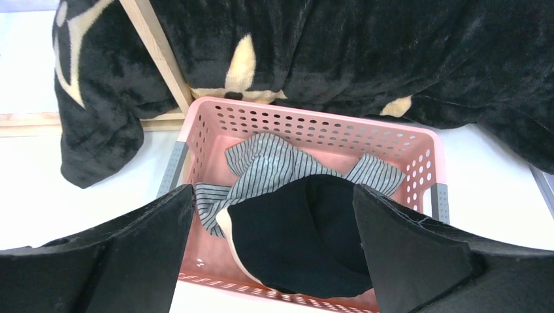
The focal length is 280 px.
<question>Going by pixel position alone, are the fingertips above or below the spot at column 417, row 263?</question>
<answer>above</answer>
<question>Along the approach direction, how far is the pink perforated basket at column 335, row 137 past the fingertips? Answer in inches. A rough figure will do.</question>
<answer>approximately 6 inches</answer>
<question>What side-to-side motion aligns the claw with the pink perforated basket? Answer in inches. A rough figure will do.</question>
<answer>3 inches right</answer>
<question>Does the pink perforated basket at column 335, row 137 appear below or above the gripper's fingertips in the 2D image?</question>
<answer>above</answer>
